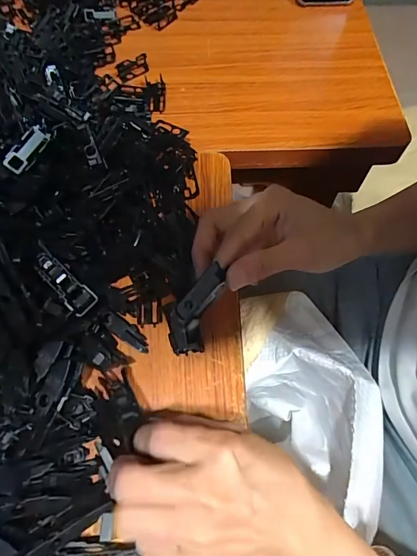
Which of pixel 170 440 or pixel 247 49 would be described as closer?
pixel 170 440

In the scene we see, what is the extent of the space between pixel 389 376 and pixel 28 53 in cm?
47.0

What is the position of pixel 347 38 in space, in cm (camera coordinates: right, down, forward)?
(17.9, -30.8, 46.1)

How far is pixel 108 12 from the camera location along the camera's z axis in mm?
461

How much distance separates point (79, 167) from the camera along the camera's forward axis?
0.317 m

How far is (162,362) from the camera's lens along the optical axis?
0.318m

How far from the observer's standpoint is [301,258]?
259mm

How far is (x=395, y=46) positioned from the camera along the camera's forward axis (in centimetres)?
133.8

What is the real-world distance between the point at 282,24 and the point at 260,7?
5.0 centimetres

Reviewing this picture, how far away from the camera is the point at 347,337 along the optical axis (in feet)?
1.307

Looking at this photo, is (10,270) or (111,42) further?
(111,42)

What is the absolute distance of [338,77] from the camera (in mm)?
432

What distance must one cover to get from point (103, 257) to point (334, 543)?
24.4 cm

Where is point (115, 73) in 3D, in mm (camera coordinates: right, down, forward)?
(-107, -237, 426)

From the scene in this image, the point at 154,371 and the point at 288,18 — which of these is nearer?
the point at 154,371

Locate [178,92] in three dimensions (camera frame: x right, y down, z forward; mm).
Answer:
(-34, -213, 424)

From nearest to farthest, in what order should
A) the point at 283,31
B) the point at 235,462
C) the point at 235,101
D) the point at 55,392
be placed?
1. the point at 235,462
2. the point at 55,392
3. the point at 235,101
4. the point at 283,31

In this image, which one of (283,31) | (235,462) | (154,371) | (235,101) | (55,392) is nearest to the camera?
(235,462)

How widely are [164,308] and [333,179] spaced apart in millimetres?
280

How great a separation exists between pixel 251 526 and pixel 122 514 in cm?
6.7

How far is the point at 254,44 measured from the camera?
0.455m

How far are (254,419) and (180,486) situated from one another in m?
0.324

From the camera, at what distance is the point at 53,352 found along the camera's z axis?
27.2cm
